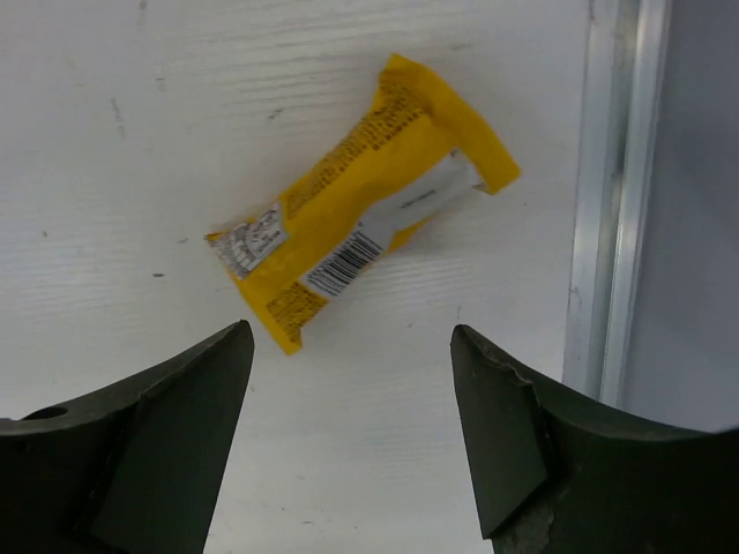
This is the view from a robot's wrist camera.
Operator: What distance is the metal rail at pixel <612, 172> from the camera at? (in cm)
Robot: ~19.8 centimetres
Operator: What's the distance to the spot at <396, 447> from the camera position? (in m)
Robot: ~0.250 metres
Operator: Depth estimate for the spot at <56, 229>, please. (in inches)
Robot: ~7.8 inches
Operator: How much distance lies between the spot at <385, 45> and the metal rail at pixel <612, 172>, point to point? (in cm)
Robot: ~11.3 centimetres
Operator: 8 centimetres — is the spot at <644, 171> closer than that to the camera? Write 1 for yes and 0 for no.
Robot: 0
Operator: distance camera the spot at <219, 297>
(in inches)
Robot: ~8.4 inches
